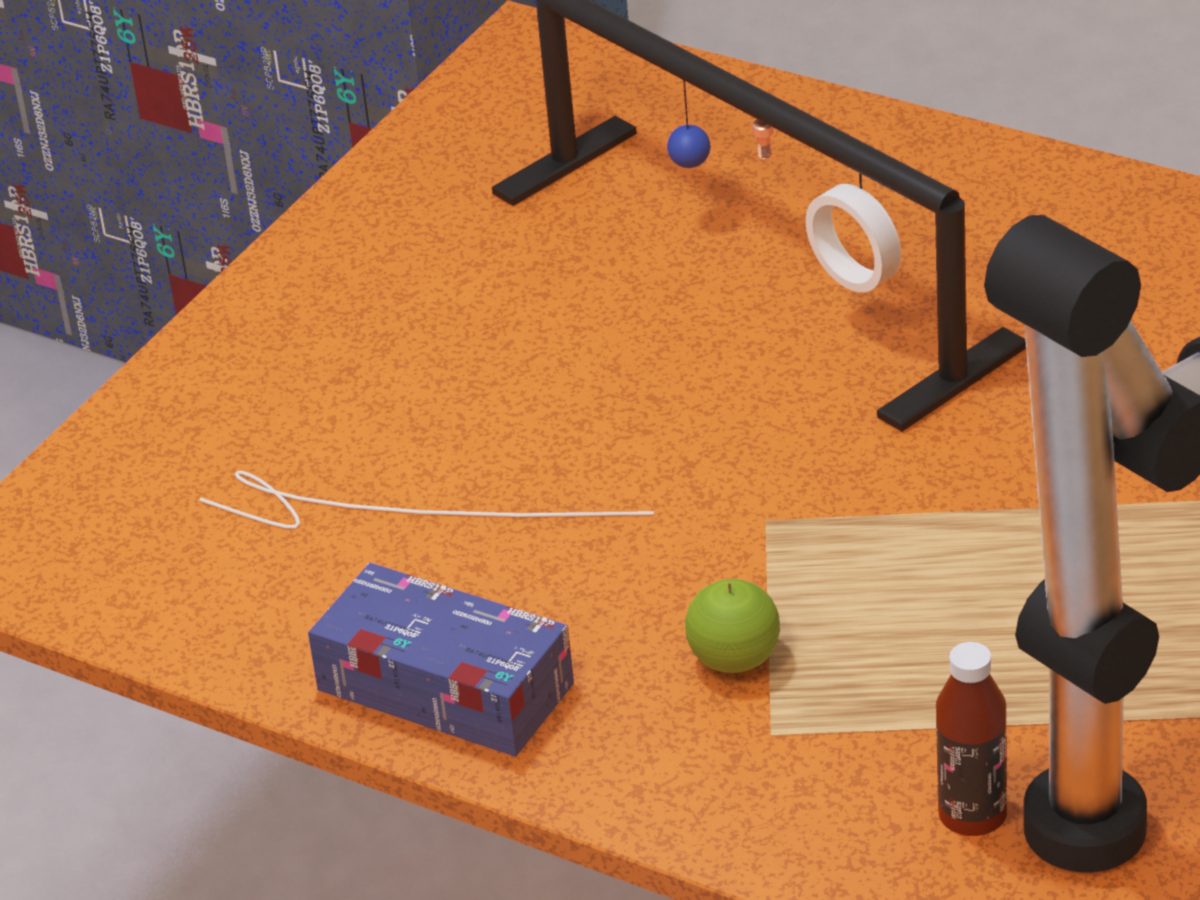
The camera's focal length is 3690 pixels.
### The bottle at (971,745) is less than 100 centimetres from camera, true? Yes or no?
No

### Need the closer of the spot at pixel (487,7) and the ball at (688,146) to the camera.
The ball at (688,146)

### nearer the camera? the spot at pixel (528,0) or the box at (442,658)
The box at (442,658)

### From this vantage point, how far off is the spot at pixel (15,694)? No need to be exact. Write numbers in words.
Four hundred twenty-six centimetres

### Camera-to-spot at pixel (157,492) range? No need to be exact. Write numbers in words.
Three hundred eighteen centimetres

